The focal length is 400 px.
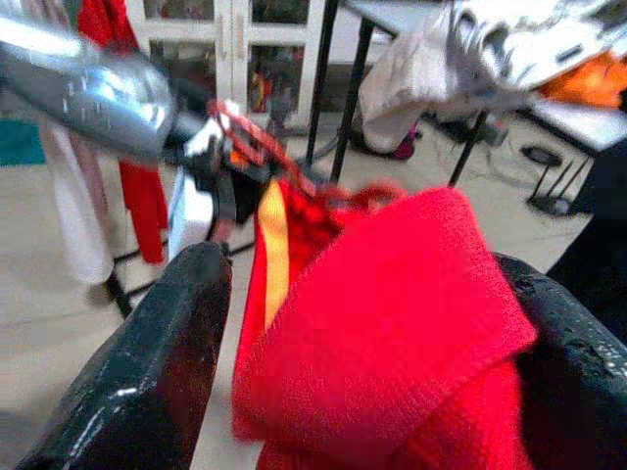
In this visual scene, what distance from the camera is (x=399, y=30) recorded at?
2.876 ft

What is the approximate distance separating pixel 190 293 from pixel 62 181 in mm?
853

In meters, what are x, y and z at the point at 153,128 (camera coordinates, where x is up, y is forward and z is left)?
(0.063, 0.239, 0.097)

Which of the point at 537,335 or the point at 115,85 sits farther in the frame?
the point at 115,85

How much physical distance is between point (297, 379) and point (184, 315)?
2.4 cm

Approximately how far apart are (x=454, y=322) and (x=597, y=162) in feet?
2.000

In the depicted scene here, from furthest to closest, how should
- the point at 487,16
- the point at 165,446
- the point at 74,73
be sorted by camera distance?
the point at 487,16
the point at 74,73
the point at 165,446

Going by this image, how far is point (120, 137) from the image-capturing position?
0.238 meters

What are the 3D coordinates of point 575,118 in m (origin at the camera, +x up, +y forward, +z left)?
(0.179, 0.616, -0.416)

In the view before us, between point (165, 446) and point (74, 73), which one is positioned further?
point (74, 73)

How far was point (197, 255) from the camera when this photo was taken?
8.7 cm

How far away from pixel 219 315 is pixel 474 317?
5.2 cm

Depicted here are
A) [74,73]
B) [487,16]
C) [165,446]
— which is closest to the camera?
[165,446]

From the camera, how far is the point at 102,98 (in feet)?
0.748

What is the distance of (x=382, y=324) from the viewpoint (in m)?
0.068

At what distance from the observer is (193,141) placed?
239 millimetres

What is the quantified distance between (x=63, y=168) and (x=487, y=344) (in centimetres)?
87.7

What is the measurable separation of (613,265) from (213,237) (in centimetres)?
55.5

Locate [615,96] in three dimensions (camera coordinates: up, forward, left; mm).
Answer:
(226, 649, -505)

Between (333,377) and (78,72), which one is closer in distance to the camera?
(333,377)

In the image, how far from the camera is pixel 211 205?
204 millimetres

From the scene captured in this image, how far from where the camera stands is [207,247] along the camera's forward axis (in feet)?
0.302

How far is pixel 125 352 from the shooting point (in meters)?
0.061
